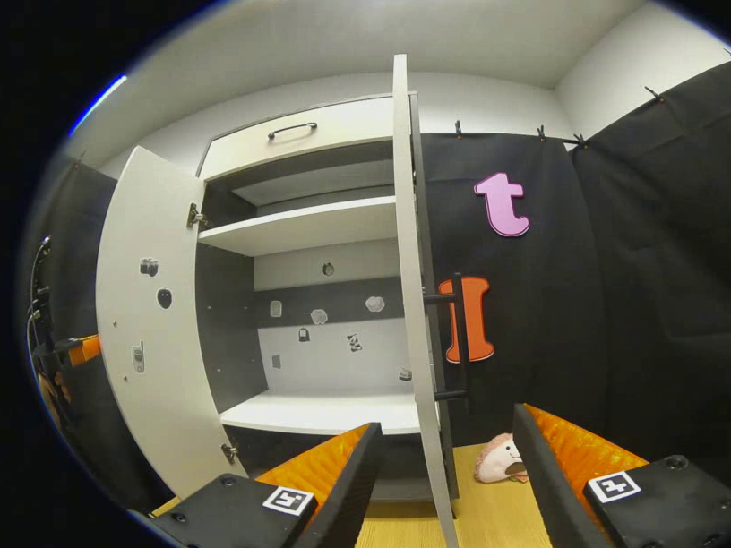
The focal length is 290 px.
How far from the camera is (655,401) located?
0.430 meters

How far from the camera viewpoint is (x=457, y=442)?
0.776 m

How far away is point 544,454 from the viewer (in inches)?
2.92

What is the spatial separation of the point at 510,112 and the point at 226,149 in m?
1.748

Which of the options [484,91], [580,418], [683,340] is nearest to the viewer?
[683,340]

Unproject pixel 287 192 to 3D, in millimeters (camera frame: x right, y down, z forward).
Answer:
(-224, -252, 742)

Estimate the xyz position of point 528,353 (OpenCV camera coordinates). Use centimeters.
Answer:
(50.4, 28.4, 76.4)

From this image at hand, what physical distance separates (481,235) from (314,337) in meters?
0.628

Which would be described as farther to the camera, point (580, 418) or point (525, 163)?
point (525, 163)

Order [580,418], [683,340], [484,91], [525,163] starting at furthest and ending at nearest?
[484,91]
[525,163]
[580,418]
[683,340]

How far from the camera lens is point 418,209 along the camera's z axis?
45.7 cm

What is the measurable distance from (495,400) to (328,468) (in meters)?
0.878

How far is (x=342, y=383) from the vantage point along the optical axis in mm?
717

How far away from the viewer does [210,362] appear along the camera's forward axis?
0.539 metres

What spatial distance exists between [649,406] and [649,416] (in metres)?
0.043

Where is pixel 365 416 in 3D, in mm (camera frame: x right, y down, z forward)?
(-16, 312, 499)

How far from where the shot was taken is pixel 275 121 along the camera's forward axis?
58.2cm

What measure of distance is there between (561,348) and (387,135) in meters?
0.855

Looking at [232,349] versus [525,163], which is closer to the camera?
[232,349]

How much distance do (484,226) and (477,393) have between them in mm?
629

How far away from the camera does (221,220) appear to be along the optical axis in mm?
639

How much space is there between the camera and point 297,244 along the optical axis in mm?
729
